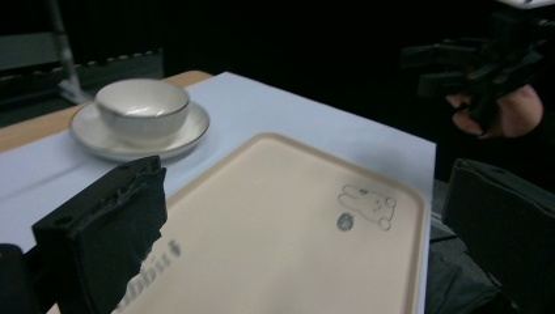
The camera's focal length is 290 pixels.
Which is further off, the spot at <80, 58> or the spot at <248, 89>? The spot at <80, 58> is the more distant one.
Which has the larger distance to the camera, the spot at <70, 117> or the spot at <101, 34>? The spot at <101, 34> lies farther out.
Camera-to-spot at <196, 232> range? The depth is 29.3 cm.
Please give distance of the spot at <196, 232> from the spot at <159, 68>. The distance is about 240.2 cm.
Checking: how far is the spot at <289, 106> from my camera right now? It's 59.6 cm away.
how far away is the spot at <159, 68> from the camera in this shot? Depth: 236.2 cm.
